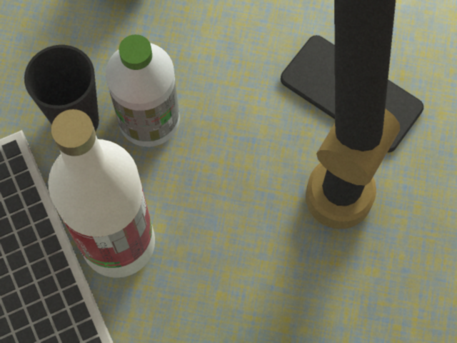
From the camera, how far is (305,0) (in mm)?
1056

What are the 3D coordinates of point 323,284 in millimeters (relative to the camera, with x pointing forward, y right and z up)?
(944, 96, -114)

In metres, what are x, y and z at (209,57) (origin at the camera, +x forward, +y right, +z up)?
(1.031, -0.021, 0.126)

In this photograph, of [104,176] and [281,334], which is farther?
[281,334]

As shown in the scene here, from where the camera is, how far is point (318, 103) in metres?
1.00

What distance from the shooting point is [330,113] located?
100.0 cm

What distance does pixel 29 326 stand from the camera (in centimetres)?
91.5

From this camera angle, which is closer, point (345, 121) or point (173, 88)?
point (345, 121)

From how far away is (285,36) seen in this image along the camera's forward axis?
104.0 centimetres

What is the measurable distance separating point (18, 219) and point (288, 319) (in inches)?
11.45

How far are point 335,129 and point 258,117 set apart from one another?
0.717ft

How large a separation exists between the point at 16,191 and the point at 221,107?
23.4 centimetres

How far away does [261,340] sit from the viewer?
92.4 cm

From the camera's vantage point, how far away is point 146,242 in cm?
90.0

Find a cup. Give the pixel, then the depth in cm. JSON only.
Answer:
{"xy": [62, 82], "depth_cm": 96.7}

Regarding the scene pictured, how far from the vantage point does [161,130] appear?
3.159 feet
